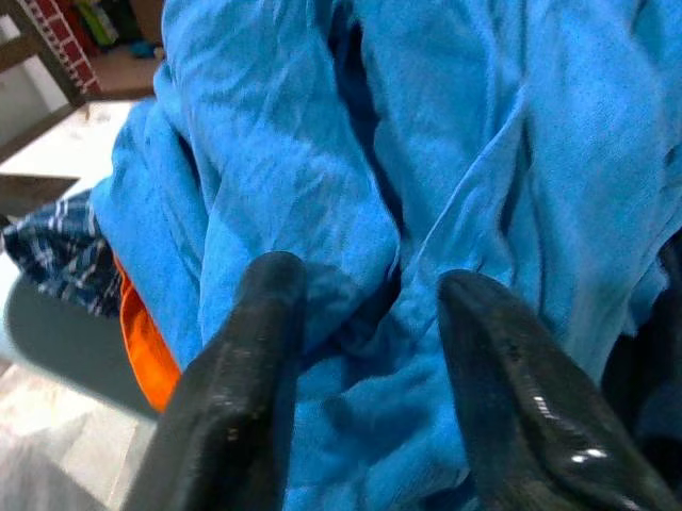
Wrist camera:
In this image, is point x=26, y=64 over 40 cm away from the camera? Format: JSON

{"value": true}

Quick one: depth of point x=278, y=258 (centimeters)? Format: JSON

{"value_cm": 10.5}

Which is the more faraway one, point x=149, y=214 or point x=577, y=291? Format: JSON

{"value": "point x=149, y=214"}

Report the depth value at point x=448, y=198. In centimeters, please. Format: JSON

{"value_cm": 11.5}

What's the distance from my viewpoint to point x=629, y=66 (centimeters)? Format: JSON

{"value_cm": 11.2}

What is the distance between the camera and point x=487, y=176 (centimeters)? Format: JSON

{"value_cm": 11.0}

